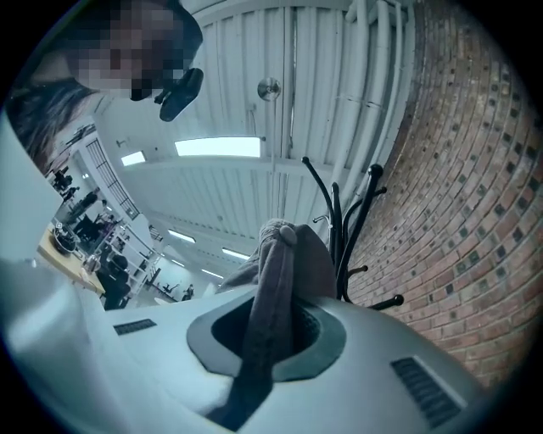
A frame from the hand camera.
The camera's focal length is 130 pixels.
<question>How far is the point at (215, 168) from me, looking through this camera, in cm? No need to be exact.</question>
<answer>The point at (215, 168) sits about 194cm away.</answer>
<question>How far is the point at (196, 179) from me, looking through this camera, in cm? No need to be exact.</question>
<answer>Close to 220cm.</answer>
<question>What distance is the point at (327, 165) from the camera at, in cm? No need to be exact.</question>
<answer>About 150cm.</answer>
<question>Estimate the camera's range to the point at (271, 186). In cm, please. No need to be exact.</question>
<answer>I'd estimate 196cm.</answer>
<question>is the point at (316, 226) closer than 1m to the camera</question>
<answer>no</answer>
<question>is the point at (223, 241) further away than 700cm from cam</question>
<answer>no</answer>
